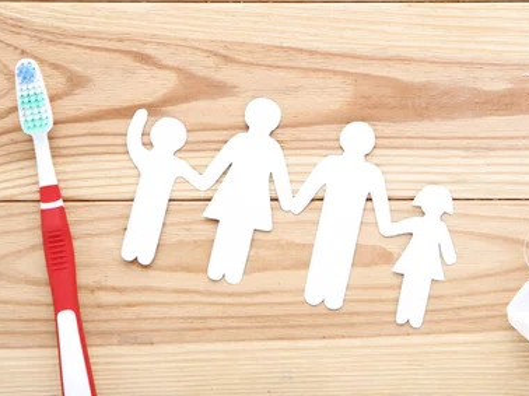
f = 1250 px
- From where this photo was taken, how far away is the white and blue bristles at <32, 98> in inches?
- 18.7 inches.
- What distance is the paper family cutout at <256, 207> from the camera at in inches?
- 19.1 inches.
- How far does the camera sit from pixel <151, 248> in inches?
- 19.0 inches.
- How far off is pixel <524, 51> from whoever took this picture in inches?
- 19.4 inches.
